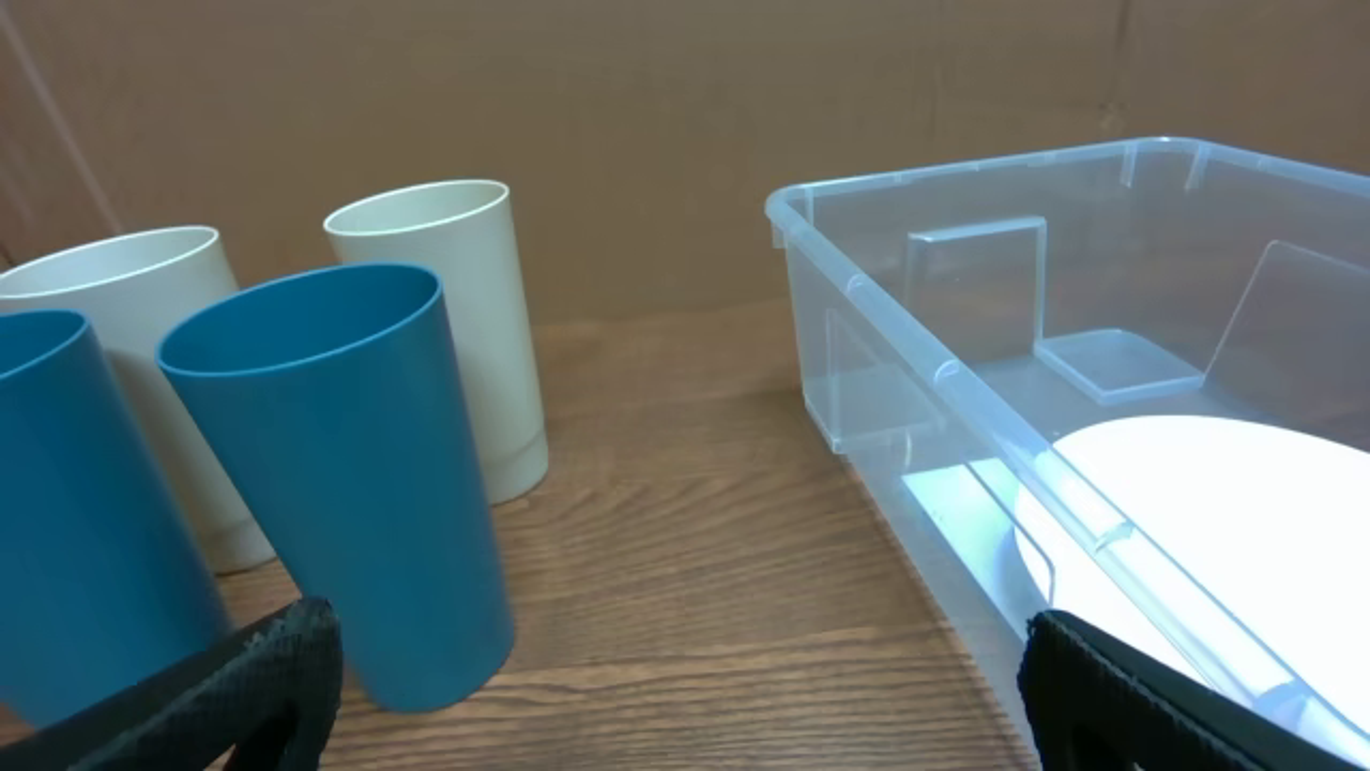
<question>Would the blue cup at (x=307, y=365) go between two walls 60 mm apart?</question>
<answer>no</answer>
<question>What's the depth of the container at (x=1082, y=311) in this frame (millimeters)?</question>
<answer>It's 469 mm away.</answer>
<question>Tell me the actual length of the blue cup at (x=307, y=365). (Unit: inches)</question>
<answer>close to 7.0 in</answer>
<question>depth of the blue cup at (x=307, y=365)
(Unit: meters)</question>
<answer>Somewhere near 0.199 m.</answer>
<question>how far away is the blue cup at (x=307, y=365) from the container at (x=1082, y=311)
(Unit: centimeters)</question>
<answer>I get 46.6 cm.</answer>
